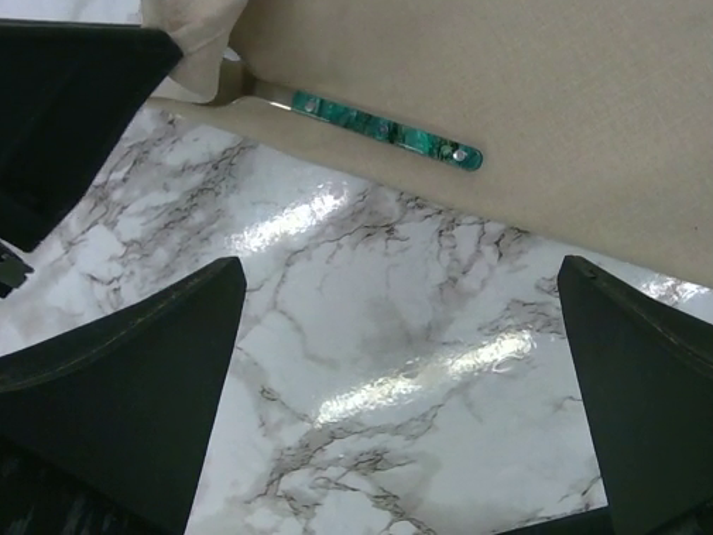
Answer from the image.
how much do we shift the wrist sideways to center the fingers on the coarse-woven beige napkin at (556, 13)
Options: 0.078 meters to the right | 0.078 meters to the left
0.078 meters to the right
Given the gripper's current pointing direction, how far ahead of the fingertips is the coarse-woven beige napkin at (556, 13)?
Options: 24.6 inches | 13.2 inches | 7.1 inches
7.1 inches
